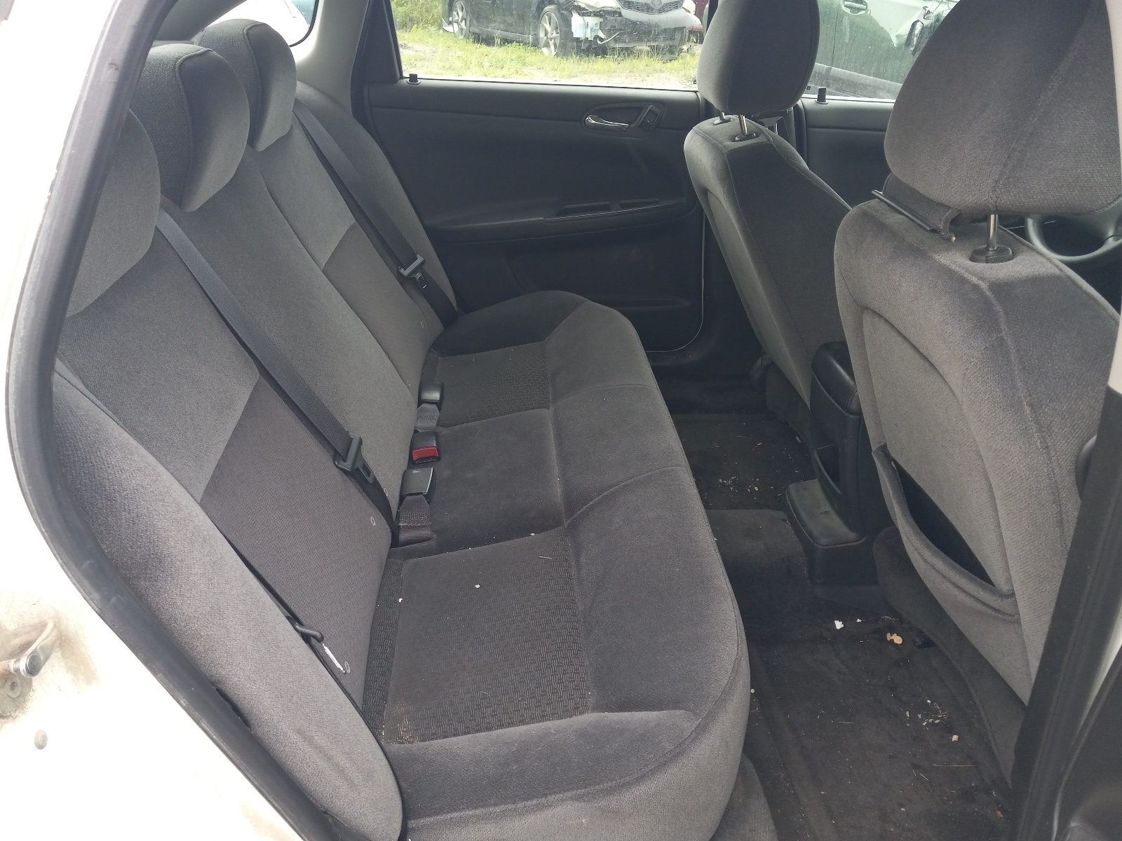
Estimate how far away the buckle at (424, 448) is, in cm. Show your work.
Edge pixels: (424, 431), (424, 462)
Real span: about 5.4 cm
Apparent span = 462 - 431 = 31 px
Focal length: about 880 px
Distance = focal length * real span / apparent span = 880 * 5.4 / 31 = 153.3 cm
